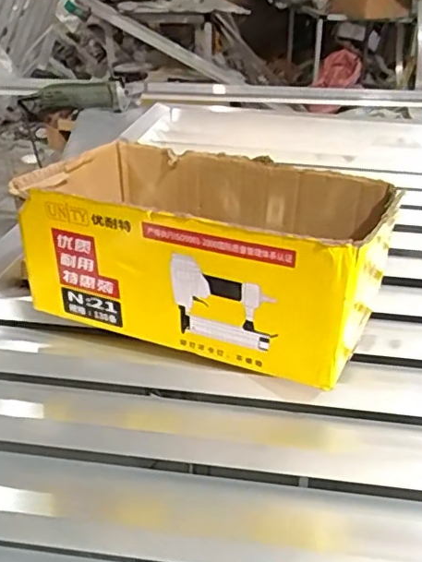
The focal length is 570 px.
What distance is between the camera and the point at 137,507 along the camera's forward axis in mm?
361

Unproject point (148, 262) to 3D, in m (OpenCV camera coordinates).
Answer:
(-0.048, -0.014, 0.447)

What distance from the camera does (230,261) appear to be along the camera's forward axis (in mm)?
410

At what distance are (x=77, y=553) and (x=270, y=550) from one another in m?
0.12

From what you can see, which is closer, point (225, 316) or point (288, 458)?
point (288, 458)

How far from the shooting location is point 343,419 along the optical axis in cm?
44.2

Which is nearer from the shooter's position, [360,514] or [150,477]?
[360,514]

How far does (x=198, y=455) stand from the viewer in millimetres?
396

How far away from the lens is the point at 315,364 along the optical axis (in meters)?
0.41

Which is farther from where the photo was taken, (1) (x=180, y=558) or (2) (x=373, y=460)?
(2) (x=373, y=460)

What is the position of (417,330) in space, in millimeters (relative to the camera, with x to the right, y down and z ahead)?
(195, 47, 528)

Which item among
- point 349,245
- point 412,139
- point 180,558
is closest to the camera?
point 180,558

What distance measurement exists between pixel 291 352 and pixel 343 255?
8.8cm

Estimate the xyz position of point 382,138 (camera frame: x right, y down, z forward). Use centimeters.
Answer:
(30.2, -24.8, 101.3)

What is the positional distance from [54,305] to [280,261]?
226mm

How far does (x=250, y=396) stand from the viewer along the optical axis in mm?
455

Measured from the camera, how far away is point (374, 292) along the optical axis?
62.4cm

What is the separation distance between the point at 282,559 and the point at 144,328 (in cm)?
22.2

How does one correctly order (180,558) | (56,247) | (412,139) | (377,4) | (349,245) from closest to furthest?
(180,558), (349,245), (56,247), (412,139), (377,4)

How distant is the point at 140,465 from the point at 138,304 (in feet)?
0.43

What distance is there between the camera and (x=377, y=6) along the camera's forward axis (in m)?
2.36

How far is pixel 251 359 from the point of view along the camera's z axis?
0.44m

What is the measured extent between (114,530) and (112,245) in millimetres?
215
